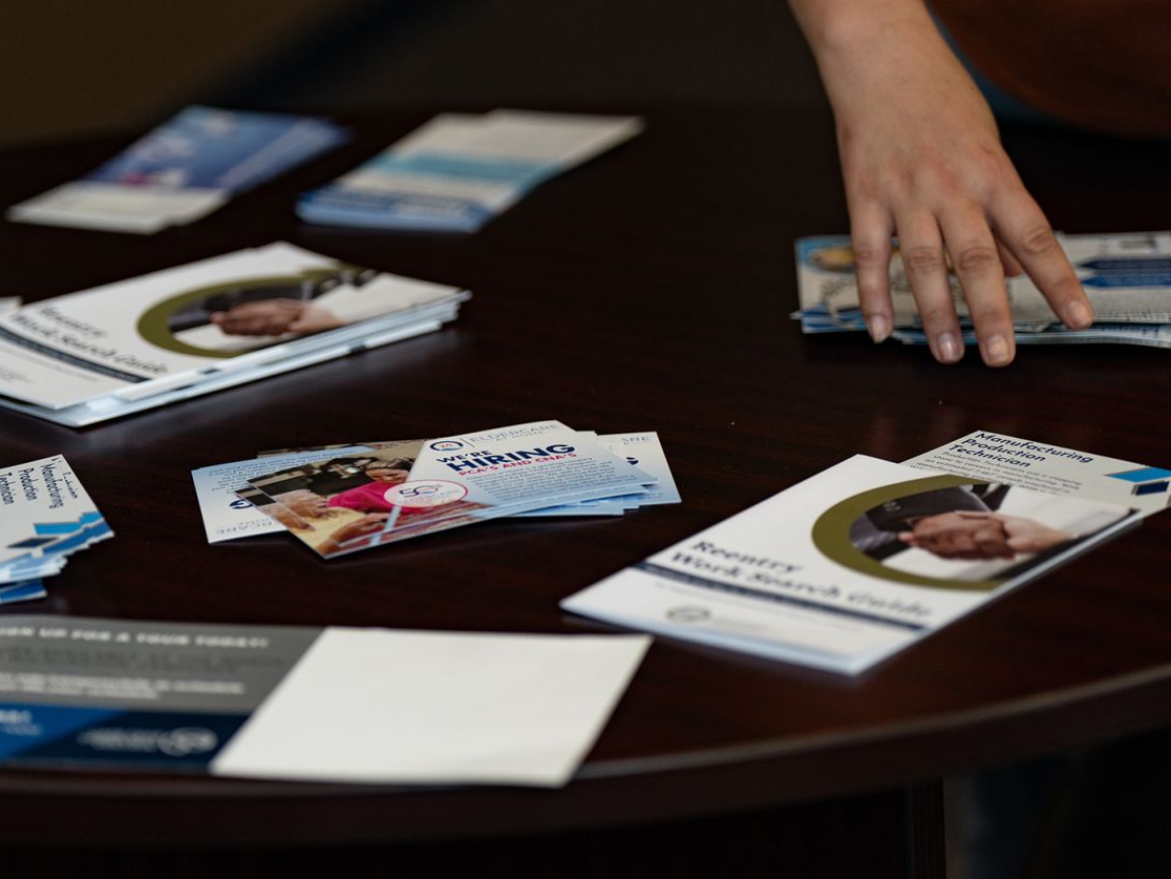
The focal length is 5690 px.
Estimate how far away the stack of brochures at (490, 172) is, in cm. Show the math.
Opposite edges: (296, 211), (641, 124)
Real span ≈ 21.9 cm
Apparent span = √((641 − 296)² + (211 − 124)²) = 356 px
Depth = focal length × real span ÷ apparent span = 5690 × 21.9 ÷ 356 = 350.0 cm
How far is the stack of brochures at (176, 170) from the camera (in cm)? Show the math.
Opposite edges: (9, 219), (343, 134)
Real span ≈ 22.0 cm
Apparent span = √((343 − 9)² + (219 − 134)²) = 345 px
Depth = focal length × real span ÷ apparent span = 5690 × 22.0 ÷ 345 = 362.8 cm
